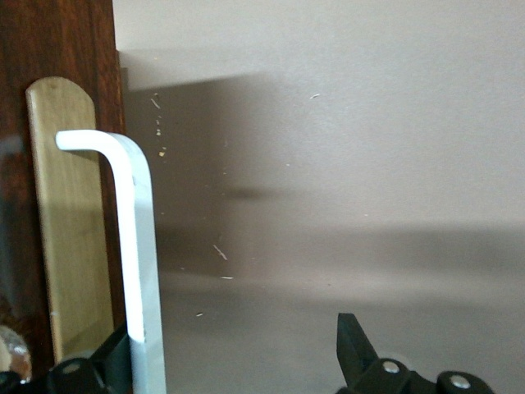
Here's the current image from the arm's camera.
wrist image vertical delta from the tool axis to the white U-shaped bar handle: up 3.2 inches
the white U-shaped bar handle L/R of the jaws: left
